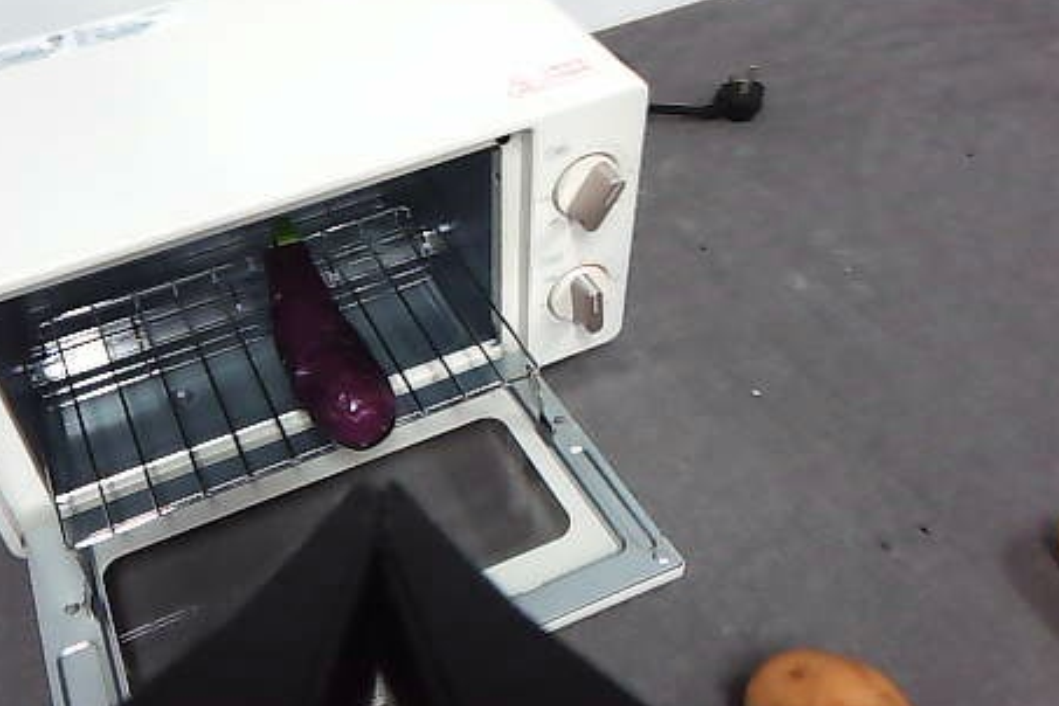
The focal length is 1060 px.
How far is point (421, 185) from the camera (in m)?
0.66
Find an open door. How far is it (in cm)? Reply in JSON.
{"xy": [564, 566], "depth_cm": 50.5}
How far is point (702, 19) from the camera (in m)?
0.94
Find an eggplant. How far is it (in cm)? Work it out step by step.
Pixel: (328, 356)
Edges: (284, 362), (350, 322)
Apparent size = sqrt((350 - 284)**2 + (362 - 322)**2) = 77 px
Physical size ~ 4.0 cm
Distance = focal length * physical size / apparent size = 1060 * 4.0 / 77 = 55.1 cm
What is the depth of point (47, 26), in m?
0.77
